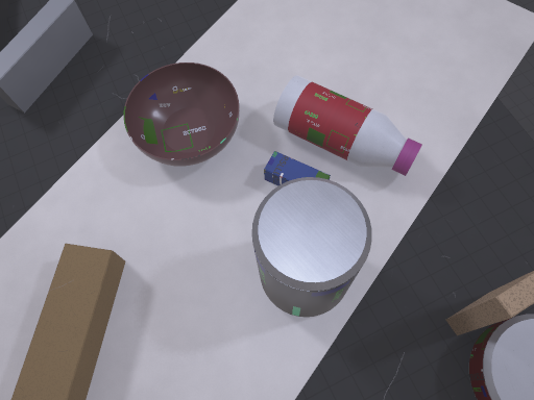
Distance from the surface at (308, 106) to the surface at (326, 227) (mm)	145
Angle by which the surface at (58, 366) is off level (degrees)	0
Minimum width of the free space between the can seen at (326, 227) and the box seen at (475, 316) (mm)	79
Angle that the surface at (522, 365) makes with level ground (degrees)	0
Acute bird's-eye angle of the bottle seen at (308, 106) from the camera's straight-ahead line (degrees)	55
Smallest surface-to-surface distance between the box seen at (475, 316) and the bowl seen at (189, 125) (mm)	227
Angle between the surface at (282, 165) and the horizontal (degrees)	0
